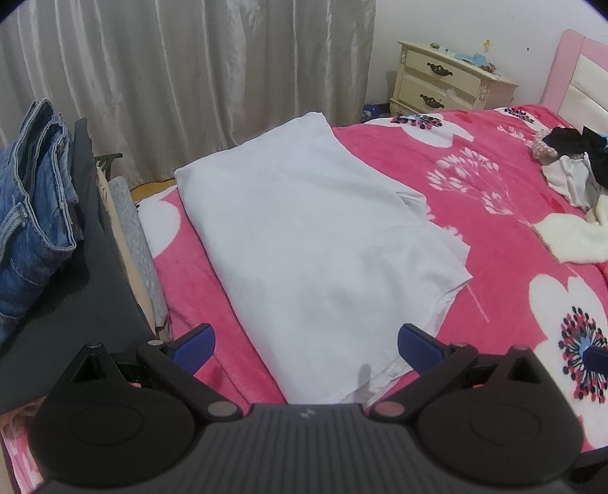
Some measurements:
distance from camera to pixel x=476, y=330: 0.238m.
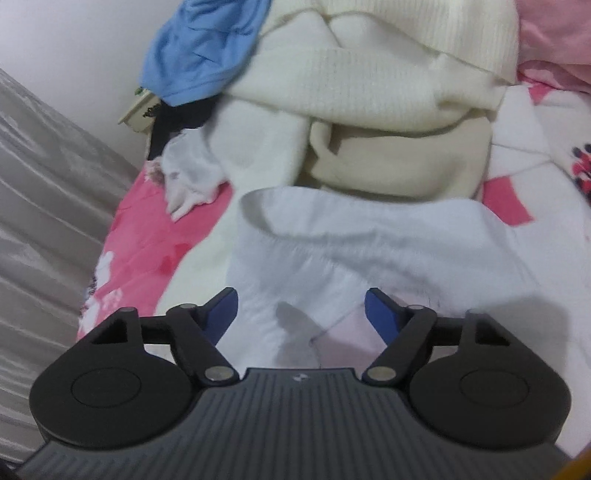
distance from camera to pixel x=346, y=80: 0.174m.
